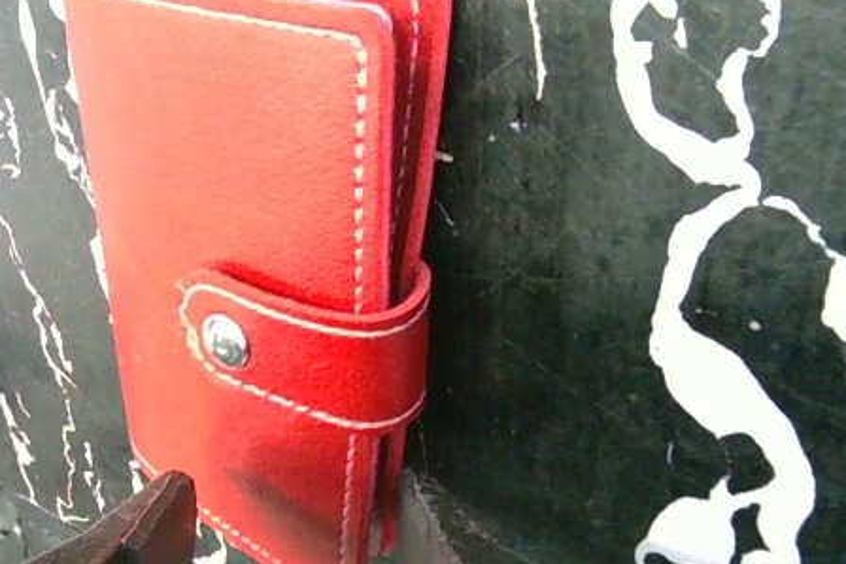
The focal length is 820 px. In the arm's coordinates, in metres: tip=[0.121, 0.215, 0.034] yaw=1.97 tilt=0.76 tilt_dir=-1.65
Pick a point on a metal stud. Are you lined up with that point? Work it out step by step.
Metal stud: at (223, 336)
Going straight down, the gripper lands at: (290, 490)
Offset right in the picture ≈ -0.008 m
Offset up in the picture ≈ 0.032 m
Picture right, in the arm's axes = (cos(yaw), sin(yaw)) = (cos(1.97), sin(1.97)) = (-0.389, 0.921)
Picture up, in the arm's axes = (-sin(yaw), cos(yaw)) = (-0.921, -0.389)
Move = offset right · picture right + offset up · picture up = -0.008 · (-0.389, 0.921) + 0.032 · (-0.921, -0.389) = (-0.026, -0.020) m
Goal = tip + move = (0.121, 0.215) + (-0.026, -0.020) = (0.095, 0.195) m
Distance to move = √((-0.026)² + (-0.020)²) = 0.033 m
Lined up (within 0.02 m)? 0.033 ≥ 0.02, so no
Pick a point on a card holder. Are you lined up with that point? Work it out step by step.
Card holder: at (257, 55)
Going straight down, the gripper lands at: (290, 490)
Offset right in the picture ≈ 0.000 m
Offset up in the picture ≈ 0.076 m
Picture right, in the arm's axes = (cos(yaw), sin(yaw)) = (cos(1.97), sin(1.97)) = (-0.389, 0.921)
Picture up, in the arm's axes = (-sin(yaw), cos(yaw)) = (-0.921, -0.389)
Move = offset right · picture right + offset up · picture up = 0.000 · (-0.389, 0.921) + 0.076 · (-0.921, -0.389) = (-0.070, -0.030) m
Goal = tip + move = (0.121, 0.215) + (-0.070, -0.030) = (0.051, 0.185) m
Distance to move = √((-0.070)² + (-0.030)²) = 0.076 m
Lined up (within 0.02 m)? 0.076 ≥ 0.02, so no
